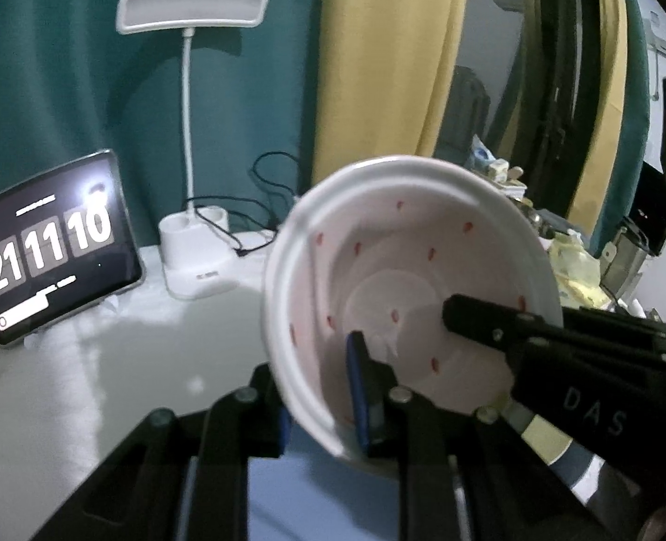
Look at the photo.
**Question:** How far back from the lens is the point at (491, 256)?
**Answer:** 12.2cm

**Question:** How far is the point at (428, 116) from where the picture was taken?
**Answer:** 39.2cm

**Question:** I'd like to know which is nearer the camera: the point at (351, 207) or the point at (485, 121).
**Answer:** the point at (351, 207)

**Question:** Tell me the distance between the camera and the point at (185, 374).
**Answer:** 22.8cm

